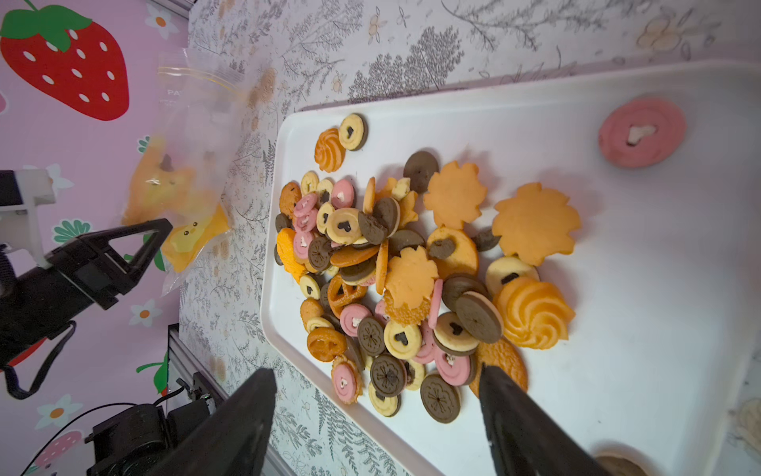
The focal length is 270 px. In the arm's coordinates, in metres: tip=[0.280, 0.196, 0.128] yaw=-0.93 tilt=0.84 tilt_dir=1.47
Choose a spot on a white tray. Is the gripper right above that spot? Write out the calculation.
White tray: at (659, 280)
Where the gripper would land: (471, 329)
Gap right in the picture ≈ 0.086 m
Gap up in the picture ≈ 0.032 m
Picture right, in the arm's axes = (cos(yaw), sin(yaw)) = (cos(-0.93), sin(-0.93)) = (0.598, -0.802)
Picture up, in the arm's axes = (-sin(yaw), cos(yaw)) = (0.802, 0.598)
Move = gap right × picture right + gap up × picture up = 0.086 × (0.598, -0.802) + 0.032 × (0.802, 0.598) = (0.077, -0.050) m
Target = tip + move = (0.280, 0.196) + (0.077, -0.050) = (0.357, 0.146) m
Distance to move = √(0.077² + (-0.050)²) = 0.092 m
Lined up (within 0.02 m)? 0.092 ≥ 0.02, so no
